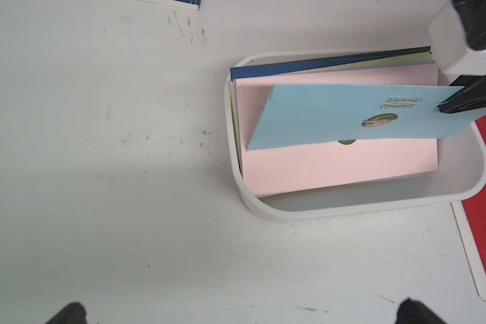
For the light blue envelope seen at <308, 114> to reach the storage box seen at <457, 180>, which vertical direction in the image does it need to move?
down
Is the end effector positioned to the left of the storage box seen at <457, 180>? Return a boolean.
true
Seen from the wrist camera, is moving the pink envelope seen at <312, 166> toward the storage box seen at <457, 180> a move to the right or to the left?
right
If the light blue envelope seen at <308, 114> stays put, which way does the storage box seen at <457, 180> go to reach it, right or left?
left
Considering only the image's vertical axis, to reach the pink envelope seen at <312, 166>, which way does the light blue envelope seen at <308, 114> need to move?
down
